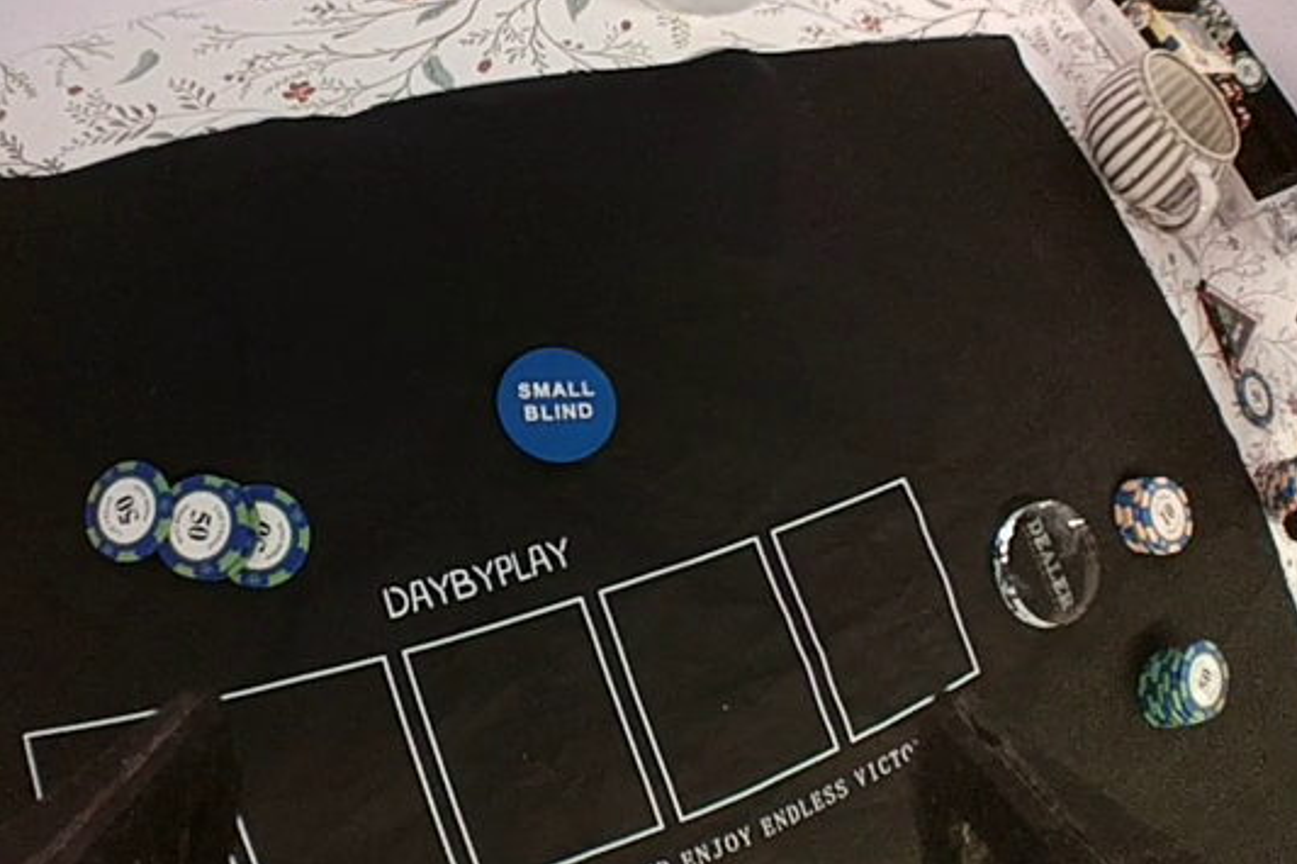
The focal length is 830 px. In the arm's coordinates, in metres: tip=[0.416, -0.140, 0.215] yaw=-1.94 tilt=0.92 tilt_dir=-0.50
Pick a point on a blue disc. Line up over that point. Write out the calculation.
Blue disc: pixel (558, 407)
Where the gripper would land: (482, 725)
Offset right in the picture: about 0.027 m
Offset up in the picture: about 0.125 m
Picture right, in the arm's axes = (cos(yaw), sin(yaw)) = (cos(-1.94), sin(-1.94)) = (-0.361, -0.933)
Picture up, in the arm's axes = (-sin(yaw), cos(yaw)) = (0.933, -0.361)
Move = offset right * picture right + offset up * picture up = 0.027 * (-0.361, -0.933) + 0.125 * (0.933, -0.361) = (0.107, -0.070) m
Target = tip + move = (0.416, -0.140) + (0.107, -0.070) = (0.523, -0.210) m
Length of the move = sqrt(0.107^2 + (-0.070)^2) = 0.128 m
Lined up before the move (within 0.02 m)? 0.128 >= 0.02, so no
